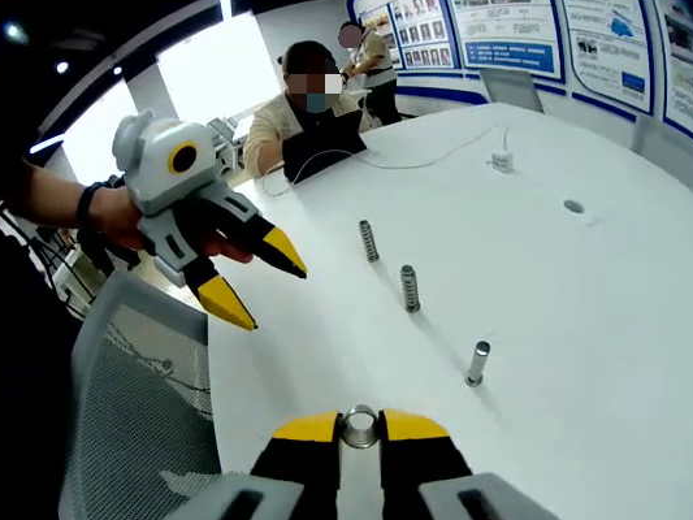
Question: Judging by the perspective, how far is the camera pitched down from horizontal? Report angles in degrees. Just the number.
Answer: 39

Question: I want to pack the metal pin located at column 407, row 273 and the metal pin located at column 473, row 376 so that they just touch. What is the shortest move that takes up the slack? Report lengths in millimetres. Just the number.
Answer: 92

